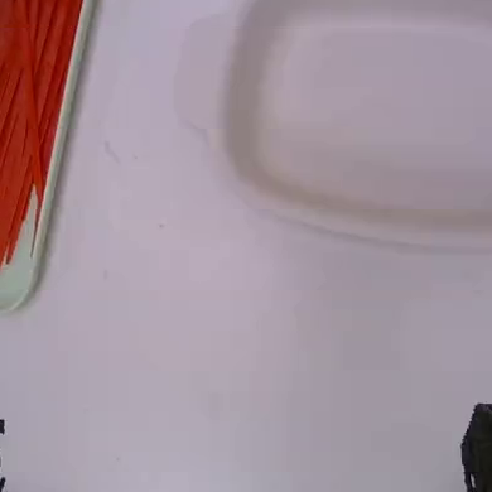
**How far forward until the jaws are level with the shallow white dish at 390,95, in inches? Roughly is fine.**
Approximately 9 inches

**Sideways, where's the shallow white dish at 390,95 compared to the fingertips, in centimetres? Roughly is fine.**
Right by 9 centimetres

